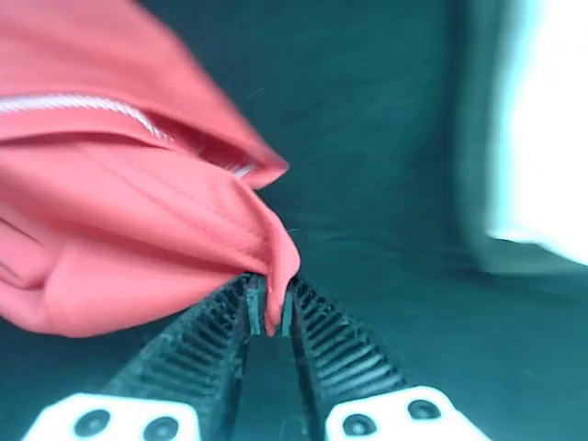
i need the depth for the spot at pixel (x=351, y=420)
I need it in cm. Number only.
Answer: 7.4
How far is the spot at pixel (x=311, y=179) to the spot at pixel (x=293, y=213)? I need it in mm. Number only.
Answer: 19
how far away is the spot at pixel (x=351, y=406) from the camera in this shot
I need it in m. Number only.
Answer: 0.076
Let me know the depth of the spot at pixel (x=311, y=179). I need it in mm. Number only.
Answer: 203
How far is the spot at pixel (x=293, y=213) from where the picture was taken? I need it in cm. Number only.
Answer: 20.3
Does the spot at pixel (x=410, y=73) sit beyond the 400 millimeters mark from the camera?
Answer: no
